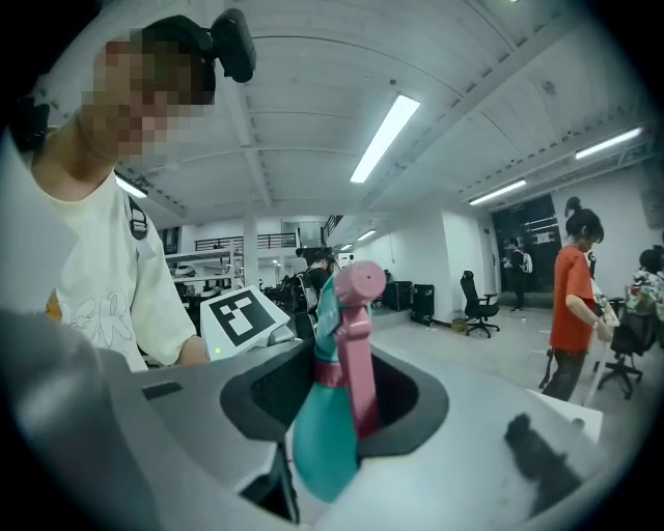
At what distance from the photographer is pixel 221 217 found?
2.903 metres

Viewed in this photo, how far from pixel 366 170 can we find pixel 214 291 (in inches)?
130.97

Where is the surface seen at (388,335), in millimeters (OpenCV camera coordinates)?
(1143, 1506, 3164)

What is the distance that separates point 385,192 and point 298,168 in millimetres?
1723

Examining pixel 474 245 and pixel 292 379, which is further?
pixel 474 245

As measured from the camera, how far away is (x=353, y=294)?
0.246 feet

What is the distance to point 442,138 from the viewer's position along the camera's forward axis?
139.6cm

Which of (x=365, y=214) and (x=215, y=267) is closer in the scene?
(x=215, y=267)

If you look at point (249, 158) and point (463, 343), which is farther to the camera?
point (463, 343)

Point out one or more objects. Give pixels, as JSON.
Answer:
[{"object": "spray bottle", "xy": [323, 446]}]

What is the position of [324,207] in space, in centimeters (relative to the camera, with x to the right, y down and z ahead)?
(-27.7, -136.9, 351.0)

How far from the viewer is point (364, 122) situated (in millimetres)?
1415

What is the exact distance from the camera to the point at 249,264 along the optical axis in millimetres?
3030

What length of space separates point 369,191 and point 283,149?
79.19 inches

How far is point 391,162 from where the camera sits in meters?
2.196

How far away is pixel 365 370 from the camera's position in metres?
0.073

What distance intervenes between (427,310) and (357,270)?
415.1cm

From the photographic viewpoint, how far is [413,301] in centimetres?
391.2
